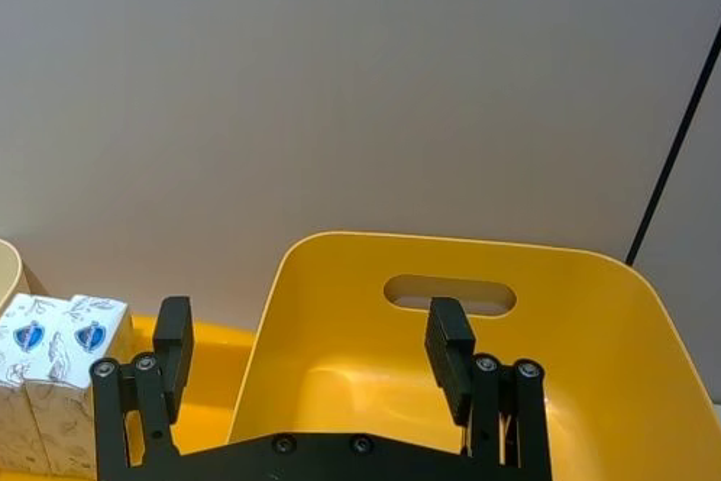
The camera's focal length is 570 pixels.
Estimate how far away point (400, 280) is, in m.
0.37
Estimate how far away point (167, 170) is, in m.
0.35
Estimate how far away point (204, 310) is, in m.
0.43
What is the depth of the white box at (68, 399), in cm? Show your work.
Actual span ≈ 10.3 cm
Edge pixels: (49, 462), (100, 299)
Span in pixels = √((100 - 49)² + (462 - 299)²) = 171 px
Depth = focal length × actual span / span in pixels = 570 × 10.3 / 171 = 34.3 cm
